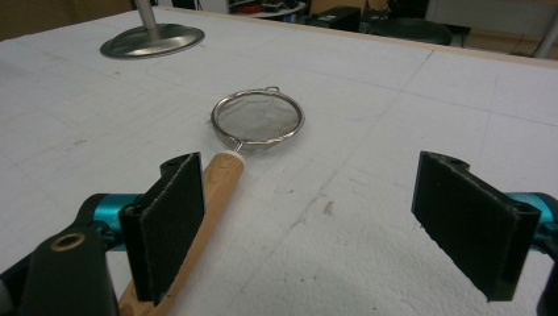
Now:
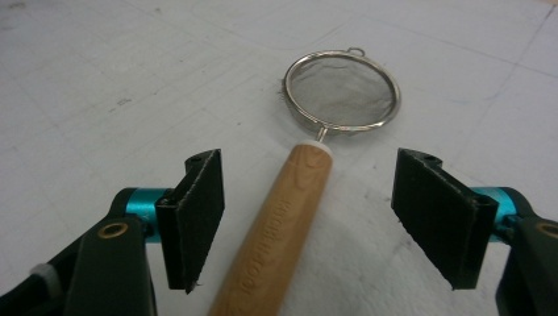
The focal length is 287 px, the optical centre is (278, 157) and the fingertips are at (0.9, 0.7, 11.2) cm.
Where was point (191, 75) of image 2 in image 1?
[141, 118]
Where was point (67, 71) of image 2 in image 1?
[31, 124]
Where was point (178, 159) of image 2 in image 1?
[123, 180]
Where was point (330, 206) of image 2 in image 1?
[245, 200]
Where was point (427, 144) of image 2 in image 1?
[326, 151]
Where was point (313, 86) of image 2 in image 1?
[240, 117]
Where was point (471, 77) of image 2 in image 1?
[366, 102]
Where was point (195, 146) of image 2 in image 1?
[139, 169]
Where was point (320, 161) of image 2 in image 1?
[231, 163]
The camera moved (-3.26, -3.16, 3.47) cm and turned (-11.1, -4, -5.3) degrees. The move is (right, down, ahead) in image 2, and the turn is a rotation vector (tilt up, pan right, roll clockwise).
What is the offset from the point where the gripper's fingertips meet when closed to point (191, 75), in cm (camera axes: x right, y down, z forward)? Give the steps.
In image 1: (141, 118)
Lens distortion: small
With the camera's turn undone = (141, 118) rotated by (11.1, 4, 5.3) degrees = (166, 49)
Parallax in y = 49 - 75 = -26 px
Pixels from centre = 49 - 157 = -108 px
Depth = (focal length * move down - pixels from centre * move ahead) / parallax = (287 * (-3.16) - (-108) * 3.47) / (-26) = (-906.92 - (-374.76)) / (-26) = -532.16 / (-26) = 20.5 cm
Right of the camera = (x - centre x) * depth / focal length = (191 - 278) * 20.5 / 287 = -6.2 cm
Down from the camera = (y - centre y) * depth / focal length = (75 - 157) * 20.5 / 287 = -5.9 cm
From the fingertips = (right, down, depth) - fingertips = (-6.2, -5.9, 20.5) - (0.9, 0.7, 11.2) = (-7.1, -6.6, 9.3) cm
If I closed now, would that point be between the fingertips? no
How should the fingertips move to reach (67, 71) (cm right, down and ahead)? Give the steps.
In image 1: (31, 124)
Lens distortion: small
With the camera's turn undone = (31, 124) rotated by (11.1, 4, 5.3) degrees = (60, 47)
Parallax in y = 47 - 71 = -24 px
Pixels from centre = 47 - 157 = -110 px
Depth = (focal length * move down - pixels from centre * move ahead) / parallax = (287 * (-3.16) - (-110) * 3.47) / (-24) = (-906.92 - (-381.7)) / (-24) = -525.22 / (-24) = 21.9 cm
Right of the camera ~ -16.3 cm
Down from the camera ~ -6.6 cm
From the fingertips = (right, down, depth) - fingertips = (-16.3, -6.6, 21.9) - (0.9, 0.7, 11.2) = (-17.2, -7.3, 10.7) cm
If I closed now, would that point be between the fingertips? no
